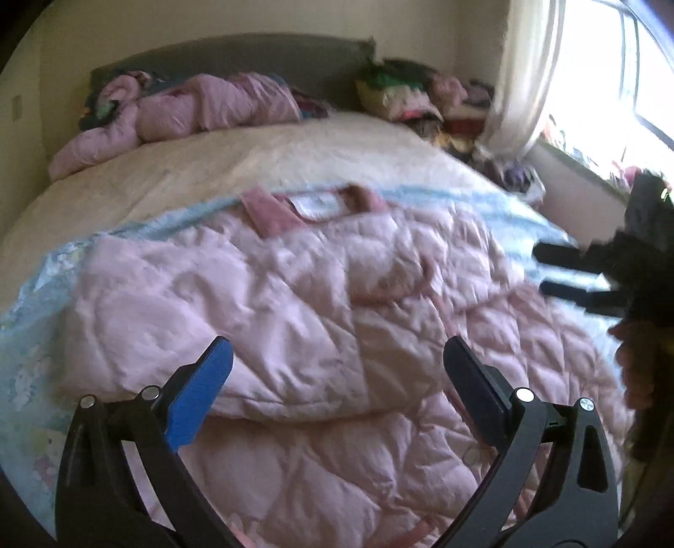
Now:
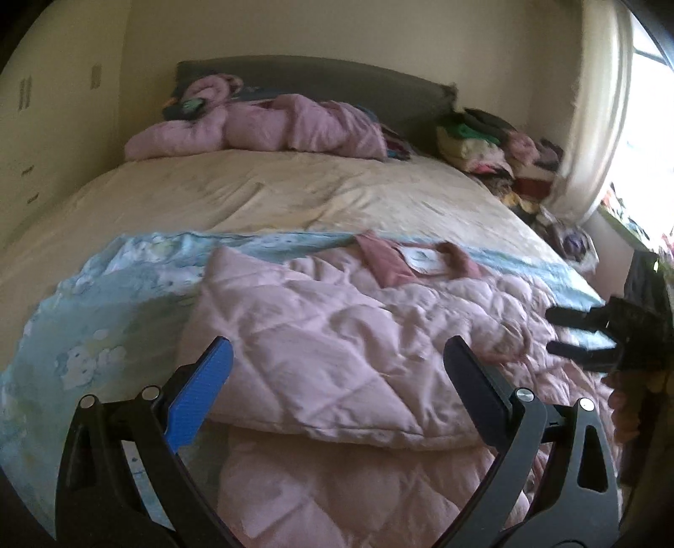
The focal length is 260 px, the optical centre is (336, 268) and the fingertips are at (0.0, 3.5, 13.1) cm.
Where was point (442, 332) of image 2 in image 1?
[305, 275]
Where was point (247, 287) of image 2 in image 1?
[105, 267]
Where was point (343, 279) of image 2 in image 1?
[223, 241]
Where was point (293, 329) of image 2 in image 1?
[138, 297]
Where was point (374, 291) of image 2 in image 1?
[250, 246]
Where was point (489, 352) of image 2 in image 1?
[373, 289]
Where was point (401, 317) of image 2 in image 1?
[258, 266]
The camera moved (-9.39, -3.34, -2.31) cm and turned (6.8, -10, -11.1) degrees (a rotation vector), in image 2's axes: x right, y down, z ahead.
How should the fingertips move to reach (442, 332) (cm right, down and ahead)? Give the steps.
Same point in image 1: (305, 275)
Lens distortion: too large to triangulate
Estimated depth ≈ 23.6 cm
Right of the camera ≈ 10.4 cm
Down from the camera ≈ 6.3 cm
From the fingertips = (right, down, depth) - fingertips = (10.4, 6.3, 23.6) - (0.0, 3.5, 13.1) = (10.4, 2.8, 10.5) cm
Between the fingers? no
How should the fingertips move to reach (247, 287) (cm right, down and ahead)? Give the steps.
Same point in image 1: (105, 267)
Lens distortion: too large to triangulate
Estimated depth ≈ 22.4 cm
Right of the camera ≈ -8.0 cm
Down from the camera ≈ 1.7 cm
From the fingertips = (right, down, depth) - fingertips = (-8.0, 1.7, 22.4) - (0.0, 3.5, 13.1) = (-8.0, -1.8, 9.3) cm
Between the fingers? no
